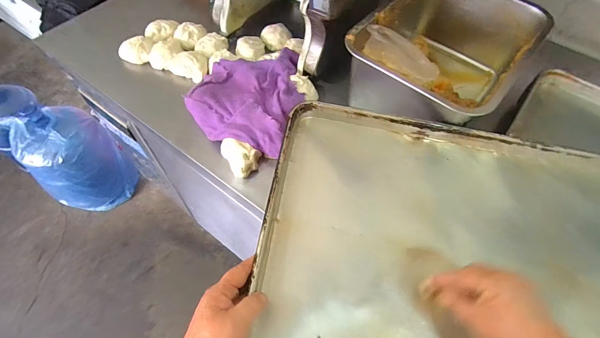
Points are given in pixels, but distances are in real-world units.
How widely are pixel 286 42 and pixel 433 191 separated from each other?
457 millimetres

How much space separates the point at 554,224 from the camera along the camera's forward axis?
0.495 metres

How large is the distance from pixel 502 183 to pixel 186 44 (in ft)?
2.285

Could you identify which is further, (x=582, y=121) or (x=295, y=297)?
(x=582, y=121)

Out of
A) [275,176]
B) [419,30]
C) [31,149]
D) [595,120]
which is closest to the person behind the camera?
[275,176]

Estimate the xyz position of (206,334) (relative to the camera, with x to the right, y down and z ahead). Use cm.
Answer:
(-9.0, 15.8, 31.1)

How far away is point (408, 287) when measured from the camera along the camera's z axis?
398mm

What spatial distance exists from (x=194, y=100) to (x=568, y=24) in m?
0.894

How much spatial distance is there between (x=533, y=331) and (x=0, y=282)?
1647 mm

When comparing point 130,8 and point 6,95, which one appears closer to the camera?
point 130,8

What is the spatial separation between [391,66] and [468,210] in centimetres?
25.8

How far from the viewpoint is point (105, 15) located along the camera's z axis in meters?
0.822

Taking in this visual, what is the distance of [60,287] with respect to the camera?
122.8 centimetres

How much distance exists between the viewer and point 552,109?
634 mm

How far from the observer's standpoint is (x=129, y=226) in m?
1.336

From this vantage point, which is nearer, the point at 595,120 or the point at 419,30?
the point at 595,120

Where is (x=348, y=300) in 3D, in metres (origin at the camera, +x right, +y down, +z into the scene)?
(0.058, 0.159, 0.392)

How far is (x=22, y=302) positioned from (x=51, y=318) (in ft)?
0.415

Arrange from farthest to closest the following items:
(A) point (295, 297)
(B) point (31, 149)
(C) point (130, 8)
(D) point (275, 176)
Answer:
(B) point (31, 149)
(C) point (130, 8)
(D) point (275, 176)
(A) point (295, 297)

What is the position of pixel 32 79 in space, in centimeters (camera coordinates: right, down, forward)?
(-158.6, -53.0, 191.4)

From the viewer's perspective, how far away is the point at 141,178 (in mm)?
1439

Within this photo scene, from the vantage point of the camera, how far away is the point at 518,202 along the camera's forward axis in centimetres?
50.5

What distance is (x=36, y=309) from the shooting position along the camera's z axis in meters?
1.194
